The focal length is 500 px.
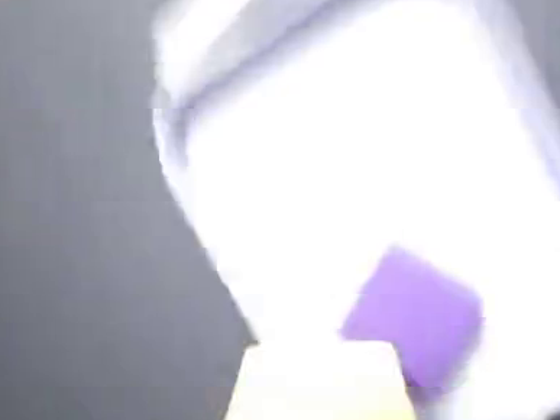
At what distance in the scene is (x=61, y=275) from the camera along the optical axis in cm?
17.1

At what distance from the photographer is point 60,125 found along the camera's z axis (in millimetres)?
169

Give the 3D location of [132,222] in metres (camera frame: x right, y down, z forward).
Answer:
(-0.046, 0.004, 0.164)

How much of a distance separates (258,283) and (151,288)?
0.035 m

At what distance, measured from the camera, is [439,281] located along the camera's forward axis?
0.125 m

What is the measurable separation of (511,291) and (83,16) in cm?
15.2

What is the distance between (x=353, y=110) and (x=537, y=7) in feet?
0.175

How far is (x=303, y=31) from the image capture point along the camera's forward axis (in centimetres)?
14.8

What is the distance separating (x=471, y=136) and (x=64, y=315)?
0.456 feet

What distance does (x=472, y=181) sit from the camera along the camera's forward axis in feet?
0.449

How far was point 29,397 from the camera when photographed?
0.174m

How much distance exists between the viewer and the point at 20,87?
0.172 meters

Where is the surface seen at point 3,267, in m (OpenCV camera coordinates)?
(-0.091, 0.019, 0.176)

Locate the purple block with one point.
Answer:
(411, 313)

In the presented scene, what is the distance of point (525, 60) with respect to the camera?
12.9 cm
